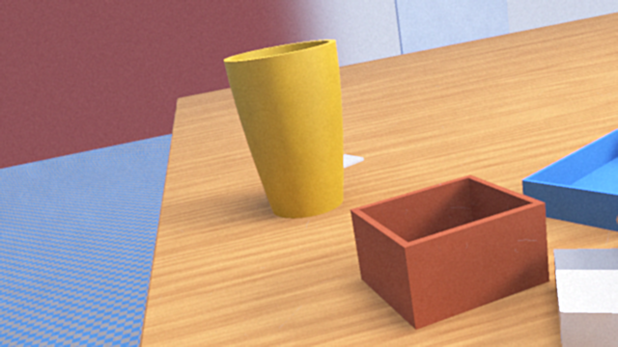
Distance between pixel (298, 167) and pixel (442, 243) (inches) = 6.2
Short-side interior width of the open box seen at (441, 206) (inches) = 2.0
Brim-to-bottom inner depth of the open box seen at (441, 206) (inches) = 1.4
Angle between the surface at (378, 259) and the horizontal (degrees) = 90
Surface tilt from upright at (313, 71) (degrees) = 2
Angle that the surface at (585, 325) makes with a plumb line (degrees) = 0
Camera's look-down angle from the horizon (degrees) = 16
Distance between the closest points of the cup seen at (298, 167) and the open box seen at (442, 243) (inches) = 3.8
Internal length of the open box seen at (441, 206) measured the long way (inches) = 2.5
